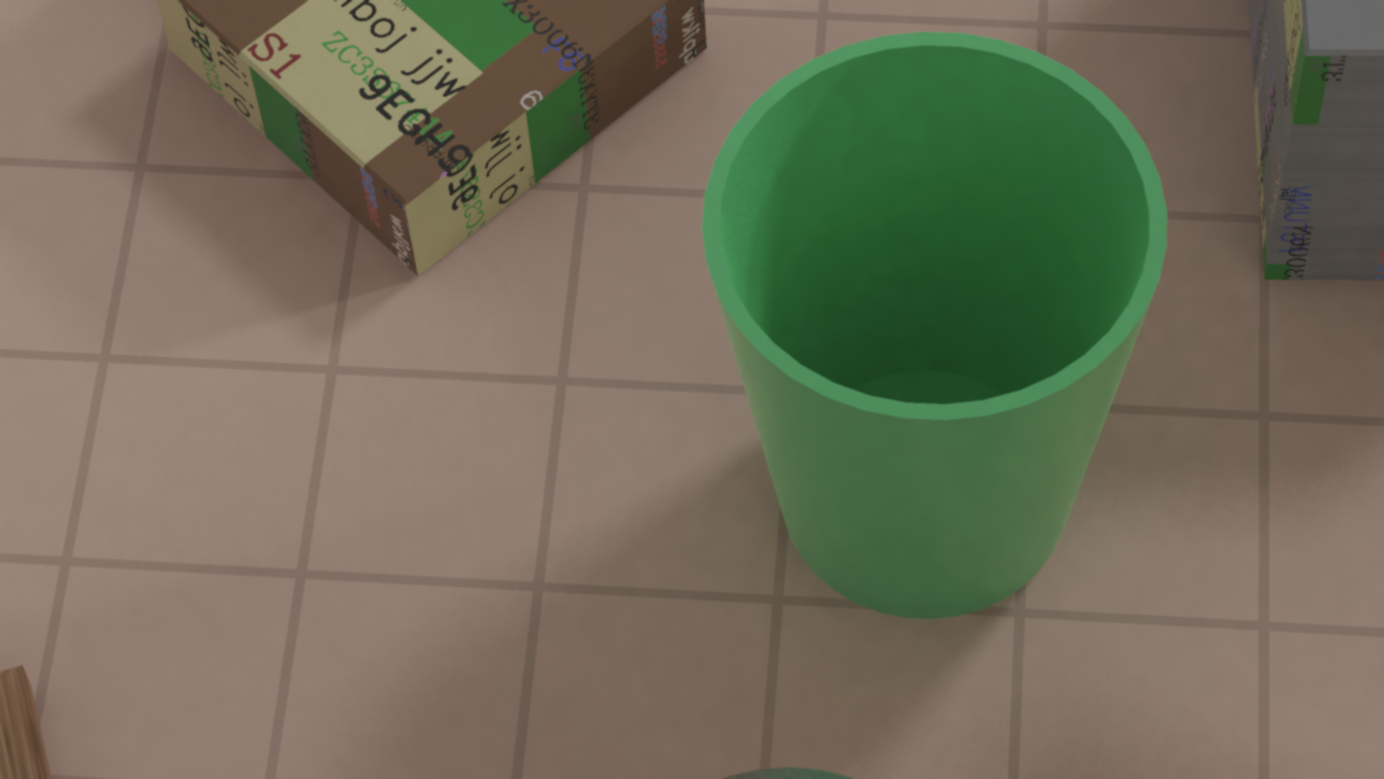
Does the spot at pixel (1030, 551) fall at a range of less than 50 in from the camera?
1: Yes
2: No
1
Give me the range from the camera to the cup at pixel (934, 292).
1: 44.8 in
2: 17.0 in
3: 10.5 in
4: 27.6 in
4
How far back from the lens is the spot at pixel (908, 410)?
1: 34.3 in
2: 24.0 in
2
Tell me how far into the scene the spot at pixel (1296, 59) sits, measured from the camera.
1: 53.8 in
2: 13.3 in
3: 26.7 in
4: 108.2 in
3
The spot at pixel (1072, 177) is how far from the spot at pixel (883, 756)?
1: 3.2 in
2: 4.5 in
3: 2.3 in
2
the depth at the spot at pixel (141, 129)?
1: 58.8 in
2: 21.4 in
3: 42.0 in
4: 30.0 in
4
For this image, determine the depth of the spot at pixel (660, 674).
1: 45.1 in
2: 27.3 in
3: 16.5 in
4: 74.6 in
2
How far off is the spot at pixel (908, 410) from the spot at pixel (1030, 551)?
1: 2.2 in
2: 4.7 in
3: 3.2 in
3
